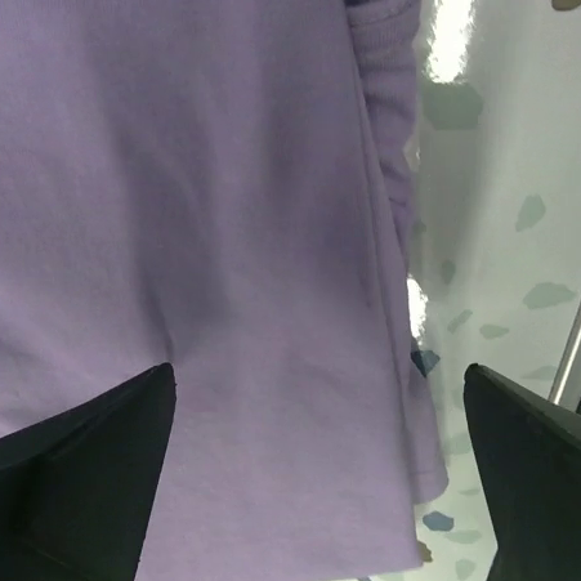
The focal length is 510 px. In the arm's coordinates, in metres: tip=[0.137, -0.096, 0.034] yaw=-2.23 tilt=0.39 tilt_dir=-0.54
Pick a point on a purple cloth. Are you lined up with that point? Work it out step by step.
Purple cloth: pixel (146, 183)
Going straight down, the gripper lands at: (320, 358)
Gap right in the picture ≈ -0.047 m
Gap up in the picture ≈ 0.053 m
Picture right, in the arm's axes = (cos(yaw), sin(yaw)) = (cos(-2.23), sin(-2.23)) = (-0.612, -0.790)
Picture up, in the arm's axes = (-sin(yaw), cos(yaw)) = (0.790, -0.612)
Move = gap right · picture right + gap up · picture up = -0.047 · (-0.612, -0.790) + 0.053 · (0.790, -0.612) = (0.071, 0.005) m
New position = tip + move = (0.137, -0.096) + (0.071, 0.005) = (0.208, -0.091) m
Distance to move = √(0.071² + 0.005²) = 0.071 m
Lined up (within 0.02 m)? 0.071 ≥ 0.02, so no
